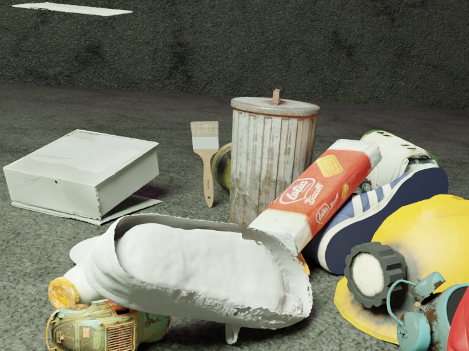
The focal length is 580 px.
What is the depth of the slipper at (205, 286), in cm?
54.2
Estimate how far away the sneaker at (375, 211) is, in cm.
82.1
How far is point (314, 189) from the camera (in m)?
0.75
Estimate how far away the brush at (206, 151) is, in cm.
95.2
